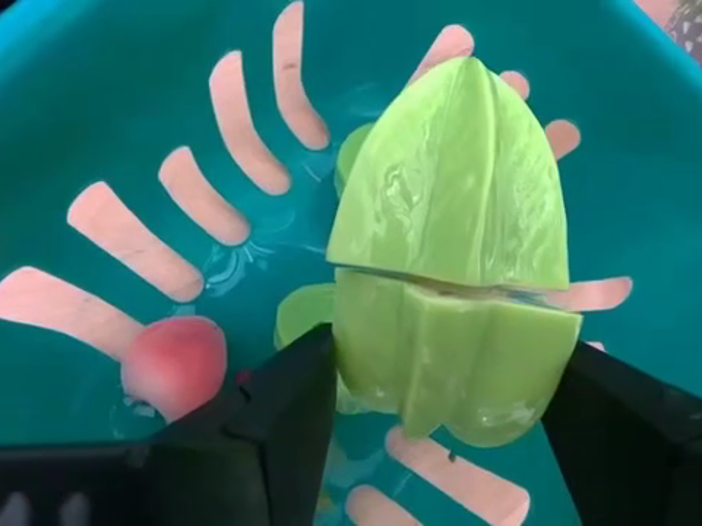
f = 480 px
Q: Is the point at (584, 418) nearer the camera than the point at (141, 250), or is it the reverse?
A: point at (584, 418)
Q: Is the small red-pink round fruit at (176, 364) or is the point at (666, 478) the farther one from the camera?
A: small red-pink round fruit at (176, 364)
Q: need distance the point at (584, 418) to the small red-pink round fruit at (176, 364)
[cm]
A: 11.4
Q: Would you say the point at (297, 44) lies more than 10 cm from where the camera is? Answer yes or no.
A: Yes
